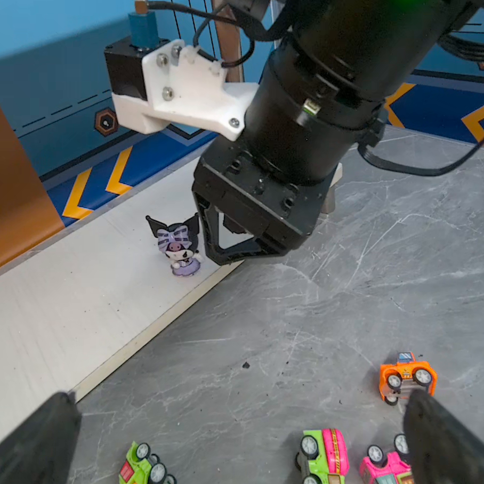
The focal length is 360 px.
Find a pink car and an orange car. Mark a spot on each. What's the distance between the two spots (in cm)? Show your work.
Pink car: pixel (385, 472), depth: about 25.0 cm
Orange car: pixel (410, 369), depth: about 29.9 cm
Difference across the image: about 6.1 cm
Depth difference = 29.9 - 25.0 = 4.9 cm
Straight-line distance = sqrt(difference across the image^2 + depth difference^2) = sqrt(6.1^2 + 4.9^2) = 7.8 cm
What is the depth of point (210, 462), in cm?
29.5
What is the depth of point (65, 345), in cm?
32.8
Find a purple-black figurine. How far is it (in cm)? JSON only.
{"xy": [179, 236], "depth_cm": 33.2}
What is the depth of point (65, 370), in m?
0.307
